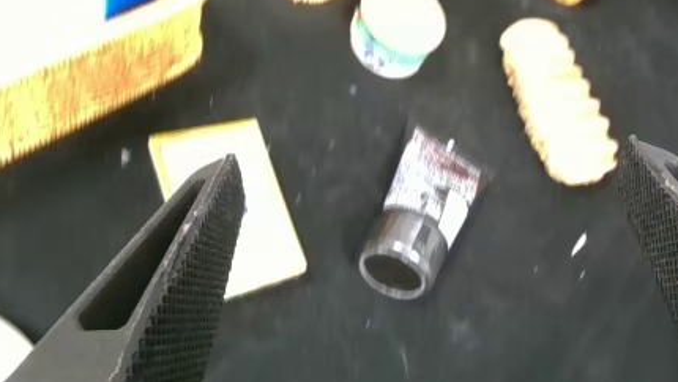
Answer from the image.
Query: Tell me the distance between the point at x=491, y=374 and the point at x=49, y=374. (in centimeters) Roughly is fine. Just the number.
Result: 28
Query: Between the point at x=571, y=185 and the point at x=314, y=378, which is nearer the lens?
Result: point at x=314, y=378
Query: Is the distance from the camera to the point at x=29, y=231 smaller than the distance from the camera to the point at x=49, y=374? Answer yes or no.
Result: No.
Query: what is distance of the point at x=180, y=240 to the camera
(in centimeters) Roughly is fine. Just the number.
Result: 9
Query: The point at x=625, y=123 closer than the point at x=491, y=374? Answer yes or no.
Result: No.
